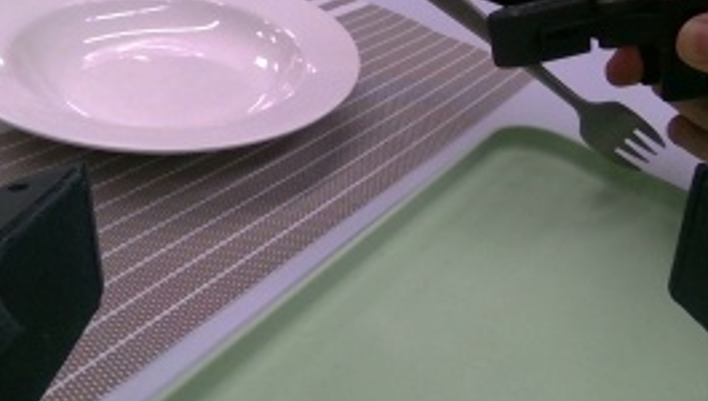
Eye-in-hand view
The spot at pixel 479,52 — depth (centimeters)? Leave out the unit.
44.5

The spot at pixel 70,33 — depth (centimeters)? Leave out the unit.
32.4

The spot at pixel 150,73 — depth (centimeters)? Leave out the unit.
32.5

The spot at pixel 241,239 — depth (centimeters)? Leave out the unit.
24.7

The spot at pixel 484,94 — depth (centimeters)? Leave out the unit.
39.2

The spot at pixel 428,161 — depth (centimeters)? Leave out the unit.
31.8

